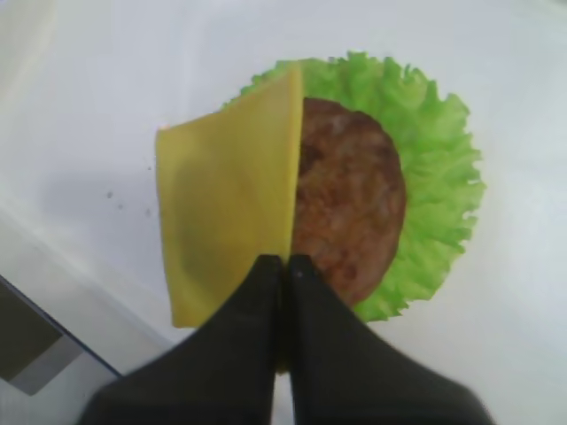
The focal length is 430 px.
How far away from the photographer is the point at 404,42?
198 millimetres

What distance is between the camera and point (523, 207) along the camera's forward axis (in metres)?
0.188

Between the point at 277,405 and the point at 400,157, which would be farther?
the point at 277,405

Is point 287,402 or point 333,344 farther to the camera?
point 287,402

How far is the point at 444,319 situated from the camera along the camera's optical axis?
7.63 inches

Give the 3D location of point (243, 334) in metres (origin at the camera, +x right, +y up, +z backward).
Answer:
(-0.008, -0.024, -0.076)

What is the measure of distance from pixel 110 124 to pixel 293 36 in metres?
0.104

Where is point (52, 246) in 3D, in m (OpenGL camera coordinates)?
(-0.123, -0.025, -0.230)

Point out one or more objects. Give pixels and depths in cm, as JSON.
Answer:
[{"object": "patty", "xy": [347, 213], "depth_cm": 15.9}, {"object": "cheese slice", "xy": [226, 200], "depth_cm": 16.2}]

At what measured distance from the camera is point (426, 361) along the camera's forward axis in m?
0.195

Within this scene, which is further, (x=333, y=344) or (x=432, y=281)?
(x=432, y=281)

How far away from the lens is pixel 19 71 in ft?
0.766

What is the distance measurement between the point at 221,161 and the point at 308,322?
0.097m

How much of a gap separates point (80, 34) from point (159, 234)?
11.3 centimetres

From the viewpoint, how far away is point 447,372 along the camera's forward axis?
19.3 cm

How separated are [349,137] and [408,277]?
6.3 centimetres

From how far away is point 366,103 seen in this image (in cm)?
17.5

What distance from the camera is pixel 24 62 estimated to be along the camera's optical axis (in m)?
0.233
